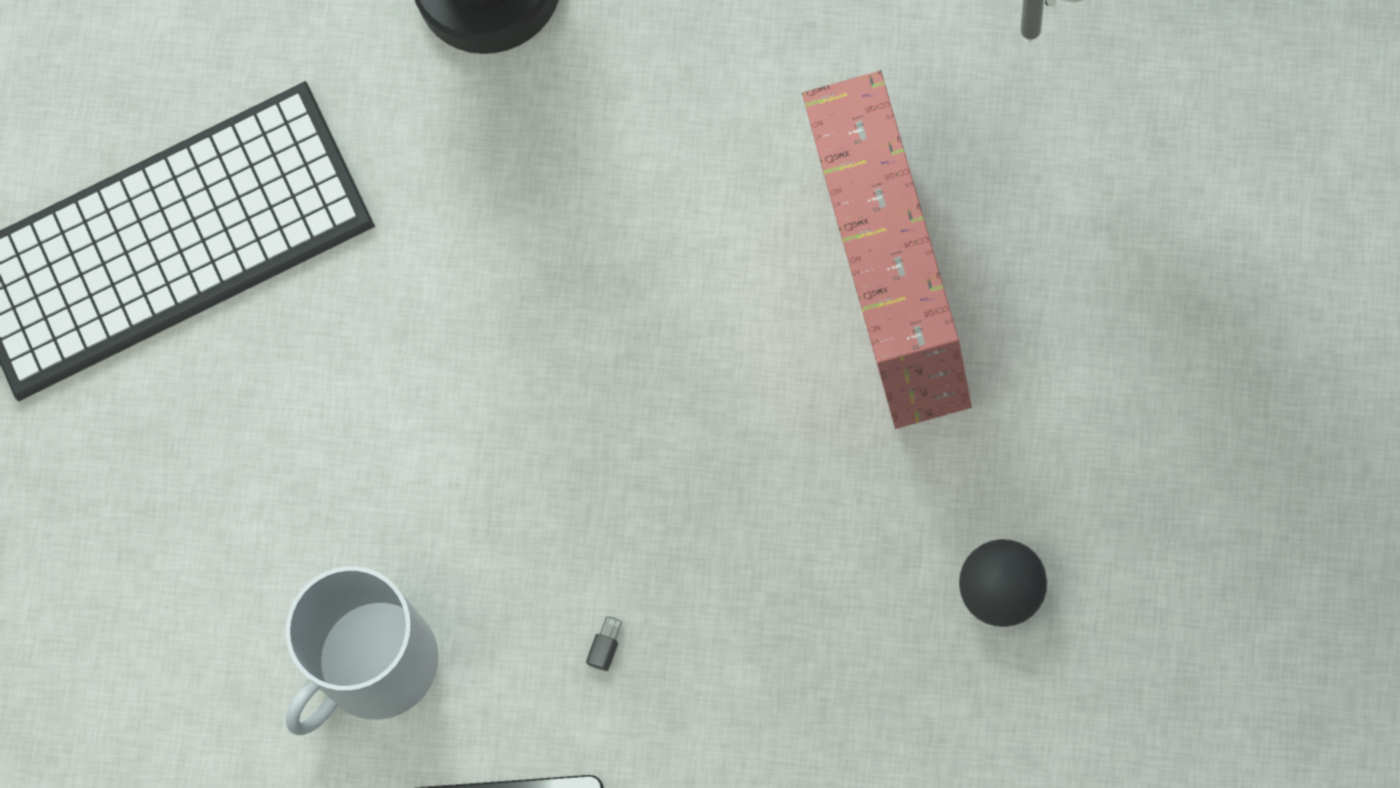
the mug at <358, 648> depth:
2.69 metres
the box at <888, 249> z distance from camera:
2.56 metres
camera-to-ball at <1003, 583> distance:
2.59 metres
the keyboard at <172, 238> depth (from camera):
2.79 metres
